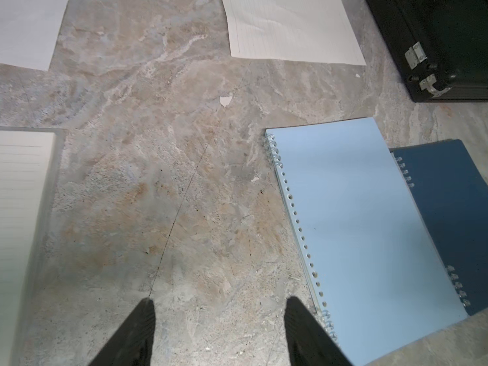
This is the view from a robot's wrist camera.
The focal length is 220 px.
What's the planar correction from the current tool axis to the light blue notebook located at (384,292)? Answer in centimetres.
right 19.5 cm, then down 14.3 cm
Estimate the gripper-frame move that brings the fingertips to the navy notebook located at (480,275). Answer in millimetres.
right 343 mm, then down 148 mm, then forward 142 mm
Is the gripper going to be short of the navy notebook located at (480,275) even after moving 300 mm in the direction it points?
no
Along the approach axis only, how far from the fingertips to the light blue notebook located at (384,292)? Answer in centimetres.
roughly 11.3 cm
